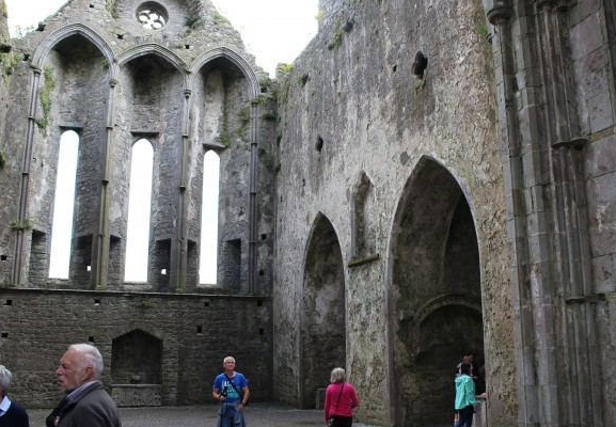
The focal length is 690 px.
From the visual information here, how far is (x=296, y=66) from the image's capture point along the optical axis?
17375 millimetres

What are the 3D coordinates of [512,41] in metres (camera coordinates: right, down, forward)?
(2.22, -1.86, 7.39)

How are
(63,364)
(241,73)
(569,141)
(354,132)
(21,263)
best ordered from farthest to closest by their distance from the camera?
(241,73) > (21,263) > (354,132) > (569,141) > (63,364)

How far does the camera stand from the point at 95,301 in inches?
650

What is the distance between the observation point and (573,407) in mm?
6201

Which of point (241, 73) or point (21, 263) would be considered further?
point (241, 73)

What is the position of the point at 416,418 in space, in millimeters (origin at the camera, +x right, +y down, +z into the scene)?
(1769, 3340, 11060)

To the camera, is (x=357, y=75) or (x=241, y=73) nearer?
(x=357, y=75)

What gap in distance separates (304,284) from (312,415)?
10.7 ft

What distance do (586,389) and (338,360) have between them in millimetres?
9702

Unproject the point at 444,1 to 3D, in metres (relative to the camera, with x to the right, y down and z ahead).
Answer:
(2.09, -3.24, 10.50)

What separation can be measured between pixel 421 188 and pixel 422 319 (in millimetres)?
2174

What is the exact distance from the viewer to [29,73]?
1765 cm

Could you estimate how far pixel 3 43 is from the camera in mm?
16223

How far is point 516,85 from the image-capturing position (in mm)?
7248

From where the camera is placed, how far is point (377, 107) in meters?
12.5

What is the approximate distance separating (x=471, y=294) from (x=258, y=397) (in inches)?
302

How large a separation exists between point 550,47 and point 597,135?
1.13 meters

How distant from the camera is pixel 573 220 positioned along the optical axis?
6471 mm

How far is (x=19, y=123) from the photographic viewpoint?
1731cm

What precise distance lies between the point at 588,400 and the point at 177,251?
1315 centimetres

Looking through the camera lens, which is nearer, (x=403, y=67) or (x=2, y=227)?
(x=403, y=67)

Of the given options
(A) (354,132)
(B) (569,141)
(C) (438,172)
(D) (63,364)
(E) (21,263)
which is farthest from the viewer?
(E) (21,263)
